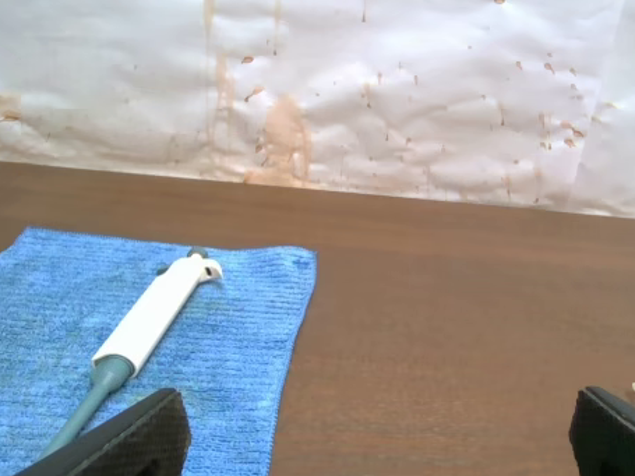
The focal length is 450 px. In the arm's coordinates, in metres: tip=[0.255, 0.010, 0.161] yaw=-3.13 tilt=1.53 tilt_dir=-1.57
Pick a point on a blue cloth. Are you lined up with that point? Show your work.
Blue cloth: pixel (25, 317)
Where the gripper would land if lowered straight down: below the image
Gap right in the image ≈ -0.267 m
Gap up in the image ≈ 0.197 m
Image right, in the arm's axes = (cos(yaw), sin(yaw)) = (cos(-3.13), sin(-3.13)) = (-1.000, -0.012)
Image up, in the arm's axes = (-sin(yaw), cos(yaw)) = (0.012, -1.000)
Move = gap right × image right + gap up × image up = -0.267 × (-1.000, -0.012) + 0.197 × (0.012, -1.000) = (0.269, -0.194) m
Goal = tip + move = (0.255, 0.010) + (0.269, -0.194) = (0.524, -0.184) m
Distance to move = √(0.269² + (-0.194)²) = 0.332 m
Lined up (within 0.02 m)? 0.332 ≥ 0.02, so no
